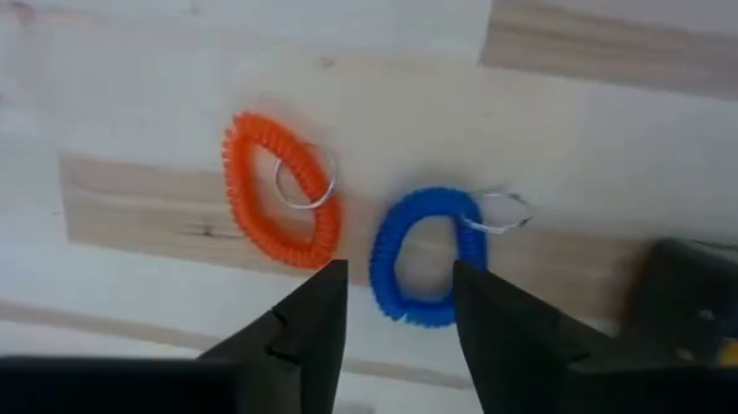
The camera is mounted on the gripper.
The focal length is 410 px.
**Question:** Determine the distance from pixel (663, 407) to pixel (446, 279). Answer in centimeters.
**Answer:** roughly 12.6 cm

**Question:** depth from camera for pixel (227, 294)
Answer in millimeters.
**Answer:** The depth is 172 mm.

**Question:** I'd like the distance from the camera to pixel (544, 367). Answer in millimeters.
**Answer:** The camera is 63 mm from pixel (544, 367).

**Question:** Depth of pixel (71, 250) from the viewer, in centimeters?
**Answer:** 16.8 cm from the camera.

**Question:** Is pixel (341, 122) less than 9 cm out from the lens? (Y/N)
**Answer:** N

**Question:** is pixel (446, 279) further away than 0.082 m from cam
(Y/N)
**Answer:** Y

